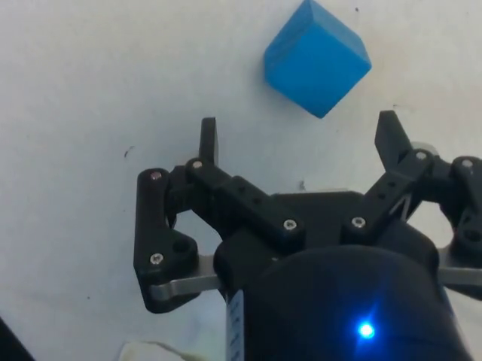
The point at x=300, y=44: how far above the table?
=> 52 millimetres
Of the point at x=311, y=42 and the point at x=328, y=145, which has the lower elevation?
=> the point at x=328, y=145
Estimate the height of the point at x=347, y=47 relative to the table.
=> 52 millimetres
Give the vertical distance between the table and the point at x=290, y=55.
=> 51 millimetres
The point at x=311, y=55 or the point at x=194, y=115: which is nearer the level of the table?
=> the point at x=194, y=115
